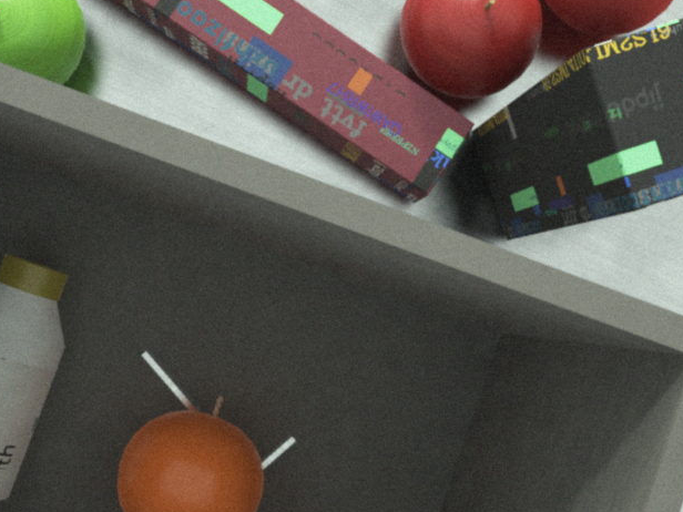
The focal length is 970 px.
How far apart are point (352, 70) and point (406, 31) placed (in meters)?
0.033

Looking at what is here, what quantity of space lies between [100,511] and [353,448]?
129 millimetres

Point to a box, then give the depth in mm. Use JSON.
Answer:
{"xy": [641, 120], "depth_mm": 344}

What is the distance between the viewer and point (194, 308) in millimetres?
488

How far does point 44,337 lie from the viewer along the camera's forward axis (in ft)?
1.447

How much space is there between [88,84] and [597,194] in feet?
0.862

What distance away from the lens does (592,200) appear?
378 mm

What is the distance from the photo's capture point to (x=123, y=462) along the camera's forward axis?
0.437m

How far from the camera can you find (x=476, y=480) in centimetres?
45.5

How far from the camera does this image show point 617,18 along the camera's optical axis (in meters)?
0.471

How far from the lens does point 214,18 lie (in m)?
0.461

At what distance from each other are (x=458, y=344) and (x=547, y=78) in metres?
0.166

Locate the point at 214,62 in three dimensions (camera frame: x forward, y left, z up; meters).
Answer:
(0.485, 0.063, 0.096)

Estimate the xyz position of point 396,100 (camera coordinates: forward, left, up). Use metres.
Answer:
(0.468, -0.026, 0.075)

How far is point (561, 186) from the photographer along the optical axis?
40.6 centimetres
